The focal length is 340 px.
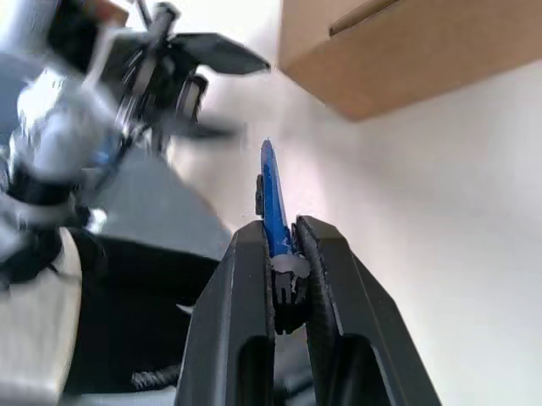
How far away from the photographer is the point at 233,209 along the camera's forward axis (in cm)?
22.9

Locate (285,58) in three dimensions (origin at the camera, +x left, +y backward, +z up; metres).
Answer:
(-0.009, -0.143, 0.062)

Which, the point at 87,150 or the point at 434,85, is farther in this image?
the point at 87,150

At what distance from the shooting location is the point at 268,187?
0.109 m

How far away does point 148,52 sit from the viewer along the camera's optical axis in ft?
0.661

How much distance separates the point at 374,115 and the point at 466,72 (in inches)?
1.78

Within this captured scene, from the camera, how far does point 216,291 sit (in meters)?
0.064

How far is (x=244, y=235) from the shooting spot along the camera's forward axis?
0.262 feet

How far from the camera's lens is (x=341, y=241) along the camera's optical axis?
7.6cm

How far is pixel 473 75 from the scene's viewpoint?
137 mm

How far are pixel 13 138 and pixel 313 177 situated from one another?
0.816 ft

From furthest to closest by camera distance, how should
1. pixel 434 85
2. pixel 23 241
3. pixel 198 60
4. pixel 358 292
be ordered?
pixel 23 241, pixel 198 60, pixel 434 85, pixel 358 292

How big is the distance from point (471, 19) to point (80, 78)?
0.653 ft

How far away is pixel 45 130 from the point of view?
0.248m

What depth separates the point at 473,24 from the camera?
11.4cm

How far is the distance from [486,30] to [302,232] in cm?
10.1

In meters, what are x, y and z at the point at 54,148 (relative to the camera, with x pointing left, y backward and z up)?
(0.164, -0.257, 0.042)

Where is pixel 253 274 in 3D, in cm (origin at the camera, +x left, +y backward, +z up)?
(0.2, -6.6, -1.4)

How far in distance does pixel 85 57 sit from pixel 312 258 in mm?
189

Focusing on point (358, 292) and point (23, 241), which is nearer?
point (358, 292)

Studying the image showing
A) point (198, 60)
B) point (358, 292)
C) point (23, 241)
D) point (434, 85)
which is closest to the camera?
point (358, 292)

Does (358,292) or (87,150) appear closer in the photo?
(358,292)

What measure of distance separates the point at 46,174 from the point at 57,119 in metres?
0.056
